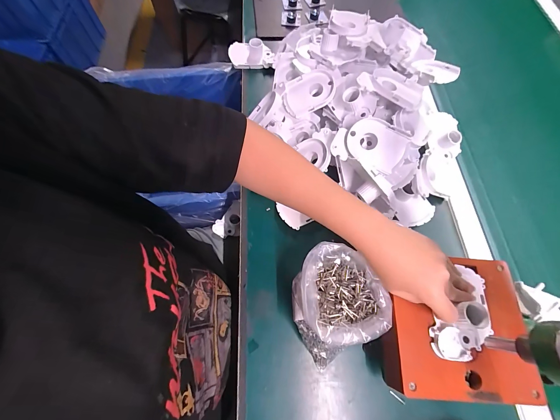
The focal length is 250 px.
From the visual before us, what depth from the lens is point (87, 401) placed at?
165 millimetres

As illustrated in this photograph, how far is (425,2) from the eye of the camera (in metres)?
1.128

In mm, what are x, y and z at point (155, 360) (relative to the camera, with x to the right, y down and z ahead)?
(-99, 119, 199)

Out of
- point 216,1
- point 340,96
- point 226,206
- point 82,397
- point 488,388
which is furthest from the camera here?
point 216,1

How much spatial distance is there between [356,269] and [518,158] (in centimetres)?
152.9

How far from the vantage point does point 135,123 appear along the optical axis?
0.215 meters

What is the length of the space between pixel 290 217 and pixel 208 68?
0.570 meters

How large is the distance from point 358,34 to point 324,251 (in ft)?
1.166

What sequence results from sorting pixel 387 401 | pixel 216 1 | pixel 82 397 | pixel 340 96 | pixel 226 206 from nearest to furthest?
pixel 82 397, pixel 387 401, pixel 340 96, pixel 226 206, pixel 216 1

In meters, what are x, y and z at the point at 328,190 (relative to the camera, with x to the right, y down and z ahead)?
(0.052, -0.021, 0.271)

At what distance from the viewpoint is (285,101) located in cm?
42.5

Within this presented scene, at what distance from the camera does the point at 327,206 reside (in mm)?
269

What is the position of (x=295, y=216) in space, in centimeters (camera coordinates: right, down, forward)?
(2.5, 1.0, 39.0)

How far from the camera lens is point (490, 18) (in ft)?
3.455

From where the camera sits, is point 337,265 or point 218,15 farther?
point 218,15

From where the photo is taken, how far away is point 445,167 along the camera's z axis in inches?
16.99

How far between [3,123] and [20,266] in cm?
9.1

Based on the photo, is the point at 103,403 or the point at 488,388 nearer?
the point at 103,403

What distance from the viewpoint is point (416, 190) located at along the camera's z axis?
380 mm

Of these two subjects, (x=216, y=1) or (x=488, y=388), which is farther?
(x=216, y=1)

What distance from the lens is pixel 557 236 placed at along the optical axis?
3.877 feet

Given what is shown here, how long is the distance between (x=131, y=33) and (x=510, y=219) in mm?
2389

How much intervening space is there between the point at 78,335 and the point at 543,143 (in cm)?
173.2
